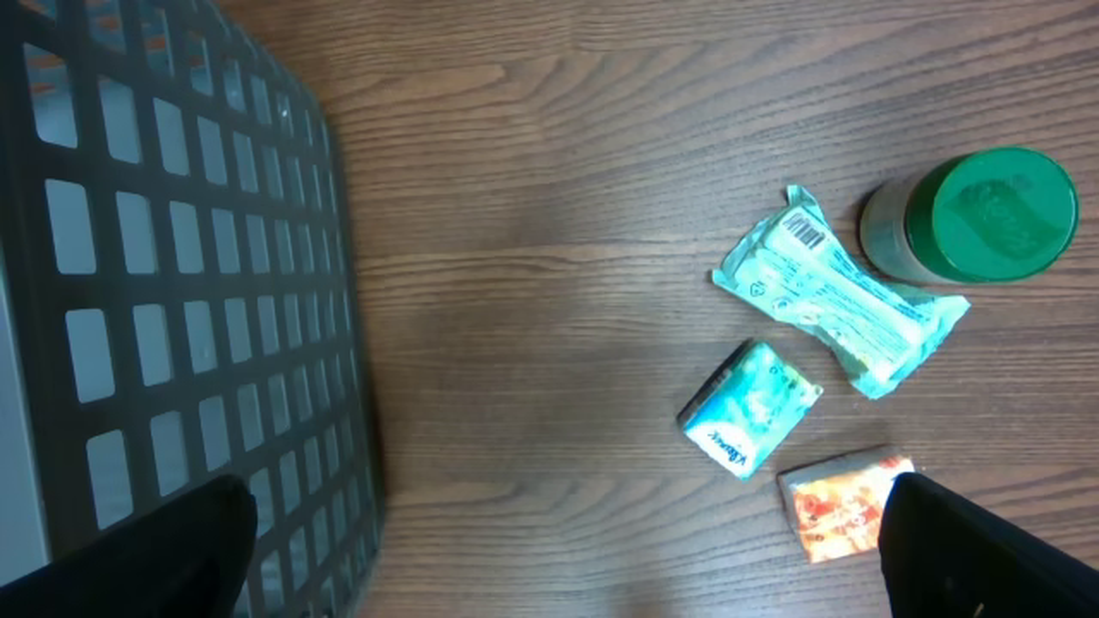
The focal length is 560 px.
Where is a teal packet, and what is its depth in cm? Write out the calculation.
Location: (883, 323)
Edge pixels: (754, 227), (928, 356)
Apparent size = √((928 - 754)² + (356 - 227)²) = 217 px
Real size ≈ 12.4 cm
Depth = focal length × real size / apparent size = 560 × 12.4 / 217 = 32.0 cm
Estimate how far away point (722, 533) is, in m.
0.376
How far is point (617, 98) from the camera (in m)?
0.363
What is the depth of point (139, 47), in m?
0.182
